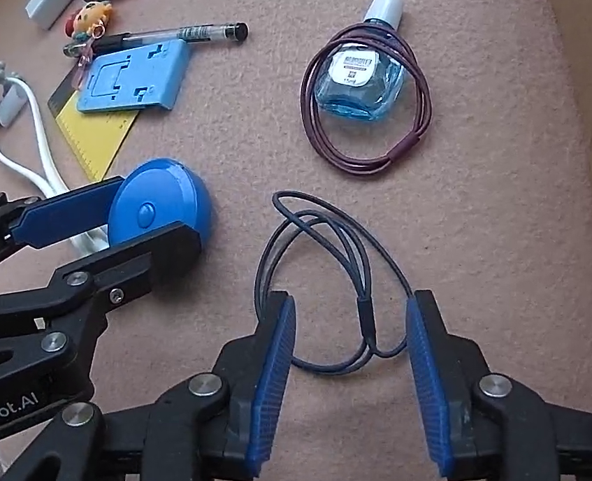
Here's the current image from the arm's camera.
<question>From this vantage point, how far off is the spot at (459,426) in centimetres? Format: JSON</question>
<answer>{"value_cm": 7.3}</answer>
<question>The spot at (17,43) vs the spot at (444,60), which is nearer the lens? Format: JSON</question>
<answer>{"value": "spot at (444,60)"}</answer>
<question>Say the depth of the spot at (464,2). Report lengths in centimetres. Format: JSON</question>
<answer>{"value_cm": 14.1}</answer>
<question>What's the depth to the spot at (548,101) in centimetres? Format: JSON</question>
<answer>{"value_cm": 12.4}</answer>
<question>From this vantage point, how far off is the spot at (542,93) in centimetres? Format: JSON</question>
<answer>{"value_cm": 12.5}</answer>
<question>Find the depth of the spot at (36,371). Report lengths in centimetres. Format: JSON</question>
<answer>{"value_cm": 8.5}</answer>
